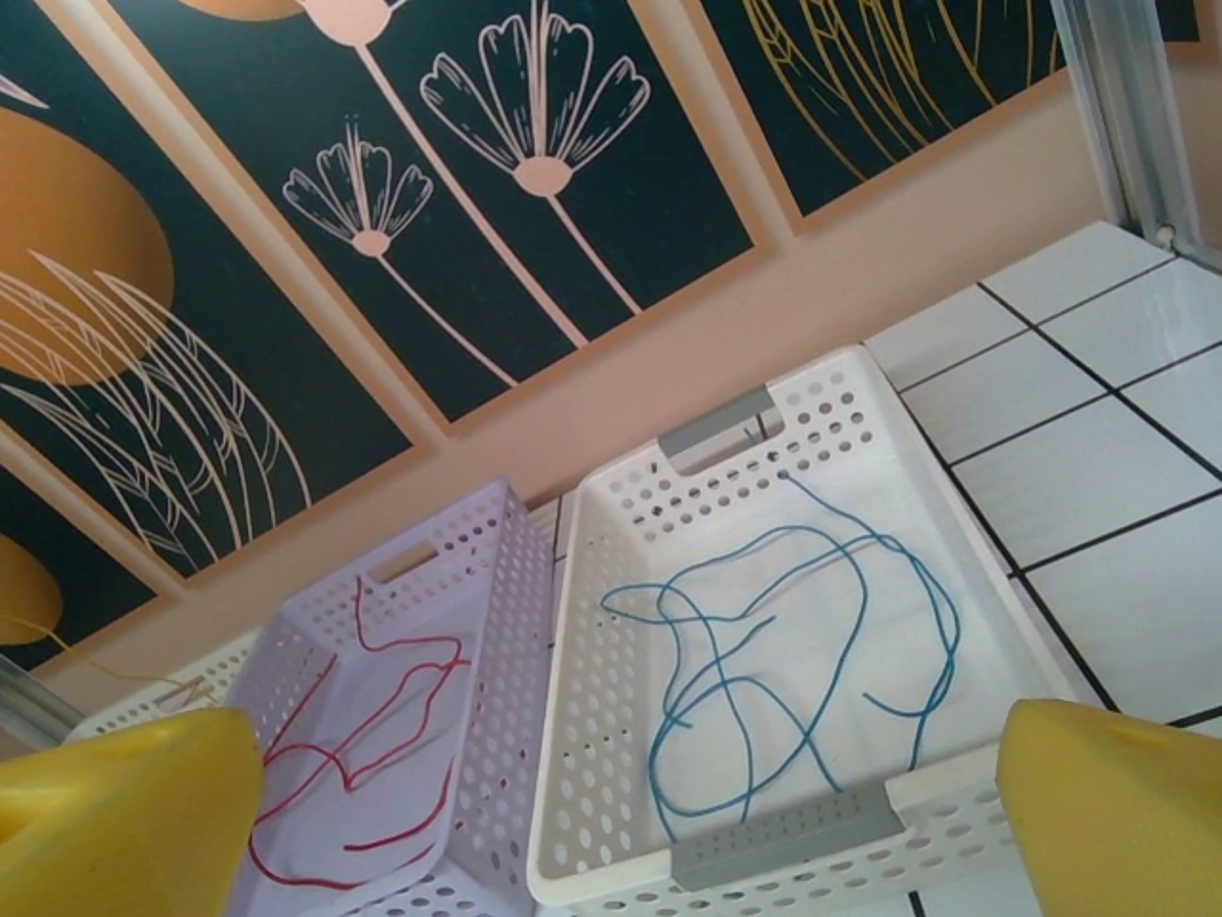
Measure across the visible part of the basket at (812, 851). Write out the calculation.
Physical size ≈ 20.8 cm
Edges: (536, 798), (996, 564)
Size in pixels = √((996 - 536)² + (798 - 564)²) = 516 px
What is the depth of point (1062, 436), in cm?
42.6
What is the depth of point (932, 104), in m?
0.552
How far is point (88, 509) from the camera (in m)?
0.736
